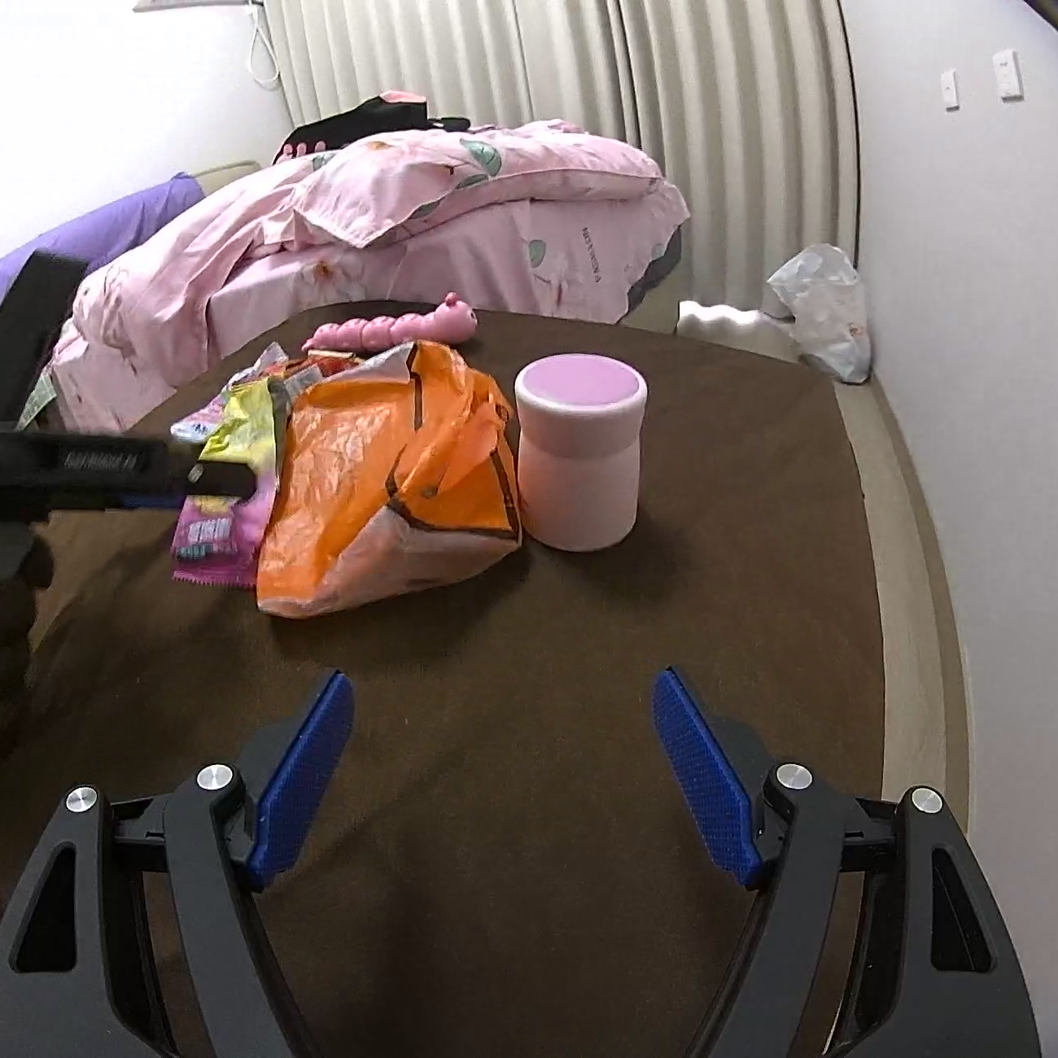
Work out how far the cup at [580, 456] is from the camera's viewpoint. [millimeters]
177

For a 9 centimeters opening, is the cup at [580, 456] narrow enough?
Yep

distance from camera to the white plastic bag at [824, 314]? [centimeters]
121.2

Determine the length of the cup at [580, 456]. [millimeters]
80

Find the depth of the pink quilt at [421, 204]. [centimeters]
38.0

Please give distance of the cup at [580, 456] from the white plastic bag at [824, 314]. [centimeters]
158.7

